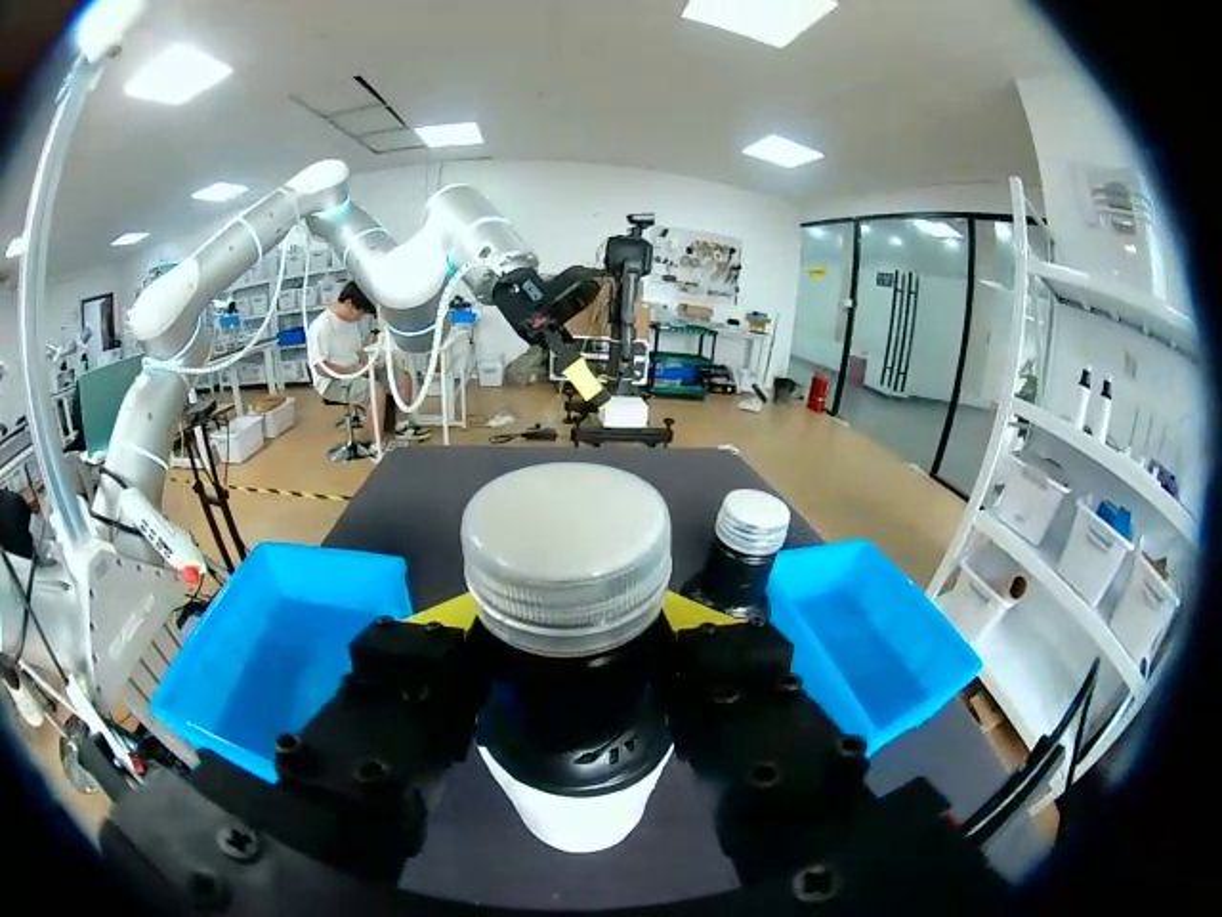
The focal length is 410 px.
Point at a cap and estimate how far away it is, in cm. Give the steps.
Location: (566, 539)
Edge pixels: (464, 564), (668, 554)
Apparent size = √((668 − 464)² + (564 − 554)²) = 204 px
Actual size ≈ 4.2 cm
Distance from the camera = focal length × actual size / apparent size = 410 × 4.2 / 204 = 8.4 cm
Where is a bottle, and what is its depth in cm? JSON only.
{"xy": [753, 520], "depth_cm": 19.2}
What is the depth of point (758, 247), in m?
4.09
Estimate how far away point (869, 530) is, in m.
1.85
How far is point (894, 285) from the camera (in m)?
2.81
